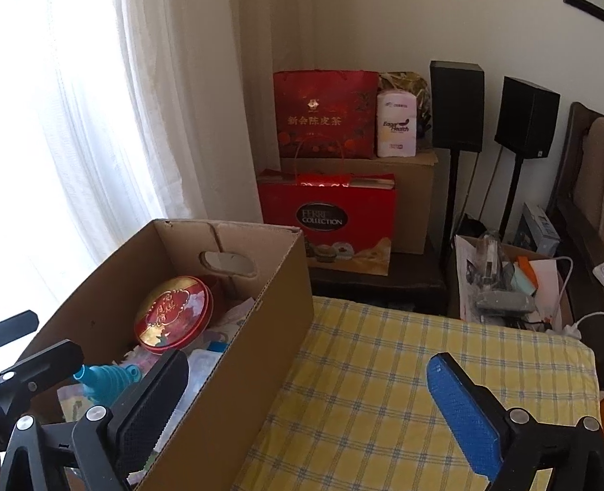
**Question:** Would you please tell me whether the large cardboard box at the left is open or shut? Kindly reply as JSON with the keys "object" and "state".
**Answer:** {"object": "large cardboard box", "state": "open"}

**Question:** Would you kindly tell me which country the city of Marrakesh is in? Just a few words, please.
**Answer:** It is in Morocco.

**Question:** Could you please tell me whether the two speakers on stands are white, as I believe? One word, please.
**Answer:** Black

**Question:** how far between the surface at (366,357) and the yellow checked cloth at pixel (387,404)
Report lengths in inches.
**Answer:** 3 in

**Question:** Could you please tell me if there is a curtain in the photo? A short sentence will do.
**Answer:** Yes, there is a pale curtain on the left.

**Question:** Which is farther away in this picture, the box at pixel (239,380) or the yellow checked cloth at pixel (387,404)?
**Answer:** the yellow checked cloth

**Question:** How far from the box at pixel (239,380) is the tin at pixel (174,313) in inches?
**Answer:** 6 in

